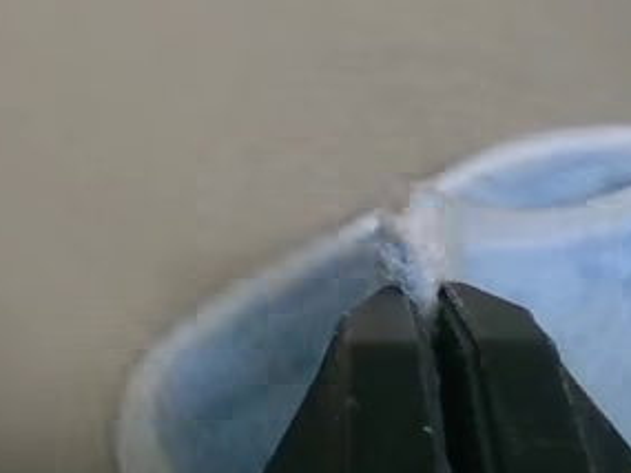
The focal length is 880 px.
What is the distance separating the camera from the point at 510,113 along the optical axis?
270 millimetres

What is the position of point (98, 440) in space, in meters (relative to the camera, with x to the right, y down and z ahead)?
(-0.032, 0.030, 0.130)

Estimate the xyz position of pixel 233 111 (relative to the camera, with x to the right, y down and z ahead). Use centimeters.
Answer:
(-1.9, -3.0, 20.9)

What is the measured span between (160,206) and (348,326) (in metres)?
0.099

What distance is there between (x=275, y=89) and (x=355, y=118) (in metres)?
0.023

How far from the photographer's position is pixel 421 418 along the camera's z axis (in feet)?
0.225

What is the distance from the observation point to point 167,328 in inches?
5.93

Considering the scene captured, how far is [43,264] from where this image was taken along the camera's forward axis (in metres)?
0.151

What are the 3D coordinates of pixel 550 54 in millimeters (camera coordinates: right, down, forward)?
(87, -68, 321)

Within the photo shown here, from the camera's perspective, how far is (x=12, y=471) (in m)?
0.121

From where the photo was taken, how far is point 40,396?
0.432 feet

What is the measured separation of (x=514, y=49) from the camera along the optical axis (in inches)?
12.20

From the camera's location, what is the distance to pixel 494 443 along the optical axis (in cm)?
6.7

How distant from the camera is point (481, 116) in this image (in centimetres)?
26.2
